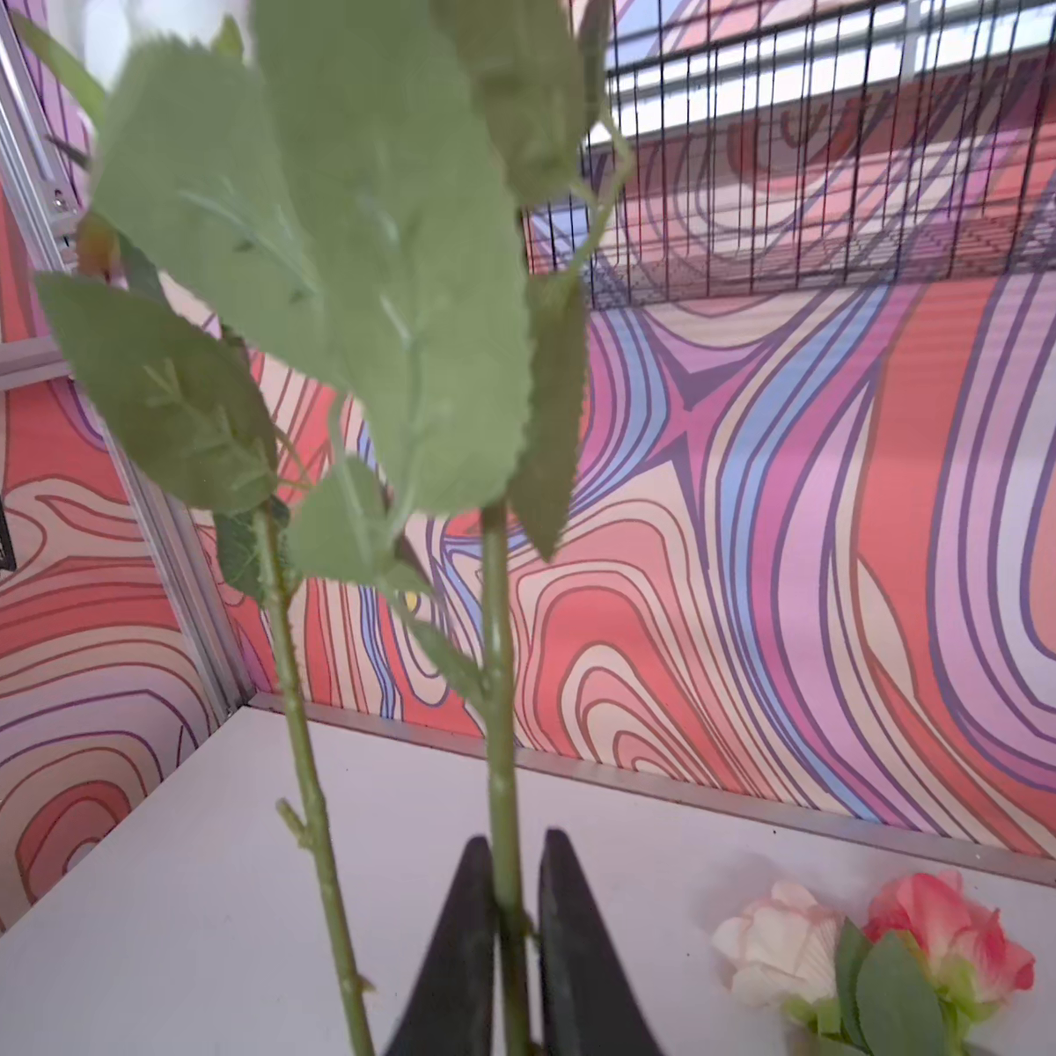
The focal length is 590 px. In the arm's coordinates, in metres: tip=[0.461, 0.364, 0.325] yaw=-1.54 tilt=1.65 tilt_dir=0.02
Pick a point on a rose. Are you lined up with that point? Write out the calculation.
Rose: at (779, 940)
Where the gripper would land if lowered vertically: (500, 863)
Offset right in the picture ~ 0.115 m
Offset up in the picture ~ 0.151 m (measured in the arm's xy plane; from this camera angle, the point appears below the landing spot)
Picture right, in the arm's axes = (cos(yaw), sin(yaw)) = (cos(-1.54), sin(-1.54)) = (0.031, -1.000)
Picture up, in the arm's axes = (-sin(yaw), cos(yaw)) = (1.000, 0.031)
Move = offset right * picture right + offset up * picture up = 0.115 * (0.031, -1.000) + 0.151 * (1.000, 0.031) = (0.155, -0.110) m
New position = tip + move = (0.461, 0.364) + (0.155, -0.110) = (0.616, 0.254) m
Length of the move = sqrt(0.155**2 + (-0.110)**2) = 0.190 m
Lined up (within 0.02 m)? 0.190 >= 0.02, so no
